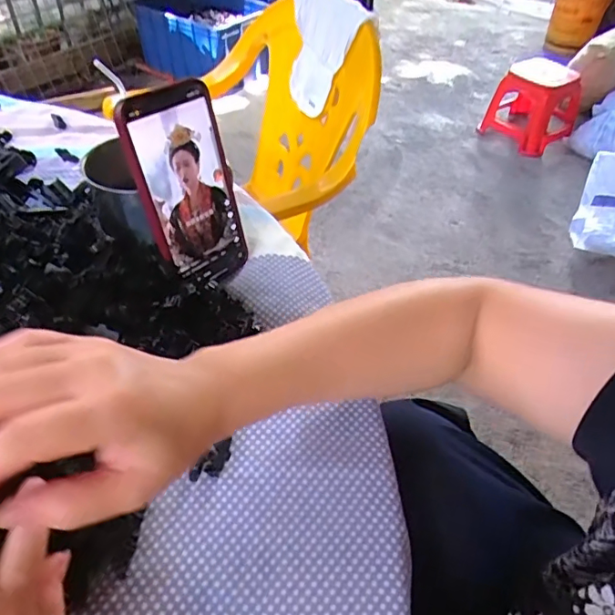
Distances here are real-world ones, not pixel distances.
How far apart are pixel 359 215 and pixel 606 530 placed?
4.555 feet

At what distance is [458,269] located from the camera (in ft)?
5.46

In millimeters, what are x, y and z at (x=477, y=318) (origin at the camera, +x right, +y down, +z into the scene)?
(113, 7, 348)

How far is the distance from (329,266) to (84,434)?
1290 mm

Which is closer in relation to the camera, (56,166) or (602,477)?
(602,477)

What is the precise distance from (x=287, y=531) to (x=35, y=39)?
196.2 cm

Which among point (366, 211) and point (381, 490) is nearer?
point (381, 490)

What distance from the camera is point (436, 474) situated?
1.415 ft

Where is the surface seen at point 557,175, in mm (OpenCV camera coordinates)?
(966, -511, 2028)

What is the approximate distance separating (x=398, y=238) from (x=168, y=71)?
0.95 metres

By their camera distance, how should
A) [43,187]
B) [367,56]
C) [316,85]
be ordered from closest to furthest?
[43,187] < [367,56] < [316,85]

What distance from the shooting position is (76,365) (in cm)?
22.7

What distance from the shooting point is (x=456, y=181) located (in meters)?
1.80

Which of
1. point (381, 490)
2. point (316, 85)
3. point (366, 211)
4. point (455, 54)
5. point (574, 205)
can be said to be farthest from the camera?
point (455, 54)

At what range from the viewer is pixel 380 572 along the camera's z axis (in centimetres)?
30.3

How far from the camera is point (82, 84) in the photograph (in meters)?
1.81

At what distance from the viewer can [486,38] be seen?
205.3cm

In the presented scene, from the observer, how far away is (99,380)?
0.739 feet

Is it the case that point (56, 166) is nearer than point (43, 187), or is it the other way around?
point (43, 187)

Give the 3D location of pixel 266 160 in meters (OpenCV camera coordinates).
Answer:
(-0.083, -0.297, 1.063)

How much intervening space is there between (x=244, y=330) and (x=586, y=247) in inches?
66.67

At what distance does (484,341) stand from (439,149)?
1.64 metres

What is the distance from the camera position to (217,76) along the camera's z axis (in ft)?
3.33
